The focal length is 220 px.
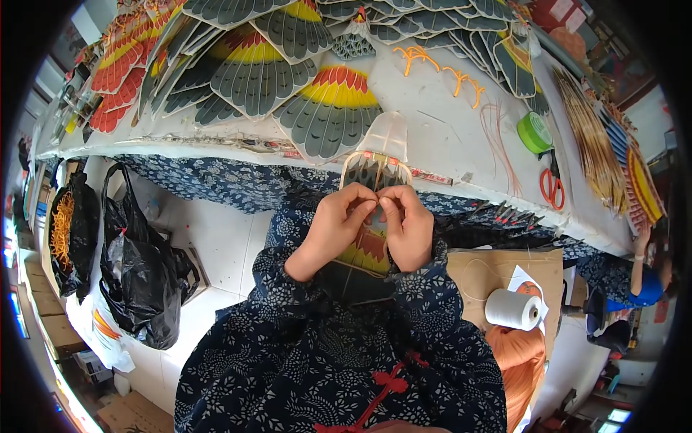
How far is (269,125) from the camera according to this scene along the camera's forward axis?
353 millimetres

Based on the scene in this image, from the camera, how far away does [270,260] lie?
0.322 meters

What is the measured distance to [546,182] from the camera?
1.303 ft

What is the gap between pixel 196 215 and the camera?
114.8cm

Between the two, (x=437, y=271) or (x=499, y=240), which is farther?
(x=499, y=240)

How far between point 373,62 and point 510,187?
1.319 ft

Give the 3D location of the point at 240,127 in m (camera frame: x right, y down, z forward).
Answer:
(-0.194, -0.172, 0.348)

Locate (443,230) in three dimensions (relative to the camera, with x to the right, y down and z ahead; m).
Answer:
(0.378, 0.036, 0.815)

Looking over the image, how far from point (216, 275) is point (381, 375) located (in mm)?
1154

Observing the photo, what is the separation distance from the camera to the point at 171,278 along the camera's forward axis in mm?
647

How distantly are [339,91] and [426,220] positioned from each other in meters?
0.275

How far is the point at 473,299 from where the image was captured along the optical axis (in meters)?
0.555

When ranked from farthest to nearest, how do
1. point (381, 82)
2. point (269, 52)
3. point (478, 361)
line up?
1. point (381, 82)
2. point (269, 52)
3. point (478, 361)

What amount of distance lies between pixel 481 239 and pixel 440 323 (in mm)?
771

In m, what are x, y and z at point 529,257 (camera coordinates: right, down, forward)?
(0.687, 0.137, 0.624)

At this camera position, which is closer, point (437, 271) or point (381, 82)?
point (437, 271)

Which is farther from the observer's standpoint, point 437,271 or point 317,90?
point 317,90

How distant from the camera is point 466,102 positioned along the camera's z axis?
41.1 cm

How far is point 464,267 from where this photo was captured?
0.566 m

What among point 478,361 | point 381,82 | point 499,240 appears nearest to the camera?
point 478,361

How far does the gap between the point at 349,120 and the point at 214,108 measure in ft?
0.895

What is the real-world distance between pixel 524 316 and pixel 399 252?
452 millimetres

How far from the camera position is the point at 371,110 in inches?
14.19
